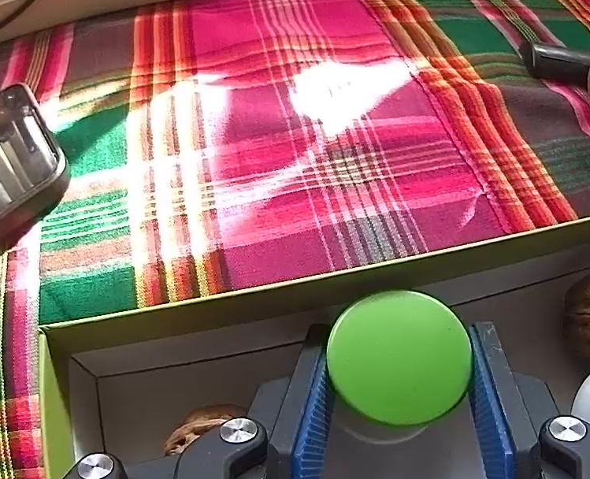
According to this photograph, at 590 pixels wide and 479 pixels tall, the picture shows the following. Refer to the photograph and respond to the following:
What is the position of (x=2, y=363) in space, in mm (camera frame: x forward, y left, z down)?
(133, 96, 40)

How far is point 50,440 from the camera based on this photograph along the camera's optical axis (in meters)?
0.09

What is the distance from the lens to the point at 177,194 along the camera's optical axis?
166mm

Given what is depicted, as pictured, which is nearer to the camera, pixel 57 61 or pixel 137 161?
pixel 137 161

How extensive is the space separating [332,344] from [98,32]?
0.679ft

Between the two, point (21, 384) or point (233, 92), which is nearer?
point (21, 384)

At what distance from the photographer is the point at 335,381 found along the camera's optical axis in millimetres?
103

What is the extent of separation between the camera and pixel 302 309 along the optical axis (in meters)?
0.12

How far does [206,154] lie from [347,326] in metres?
0.10

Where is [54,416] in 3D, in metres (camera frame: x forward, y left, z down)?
(0.096, 0.056, 0.040)

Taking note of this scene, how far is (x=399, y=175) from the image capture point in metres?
0.17

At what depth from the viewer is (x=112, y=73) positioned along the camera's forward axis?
0.20 metres

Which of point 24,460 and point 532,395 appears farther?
point 24,460

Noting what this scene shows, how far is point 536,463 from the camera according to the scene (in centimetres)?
6.7

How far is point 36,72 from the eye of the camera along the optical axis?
0.21 metres

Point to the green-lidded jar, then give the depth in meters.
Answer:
(399, 357), 0.105 meters

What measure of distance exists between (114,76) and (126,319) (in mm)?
141

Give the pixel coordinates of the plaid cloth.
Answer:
[320, 88]

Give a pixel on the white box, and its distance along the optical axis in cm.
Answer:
(211,308), 11.0 cm

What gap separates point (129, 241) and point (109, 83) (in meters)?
0.09
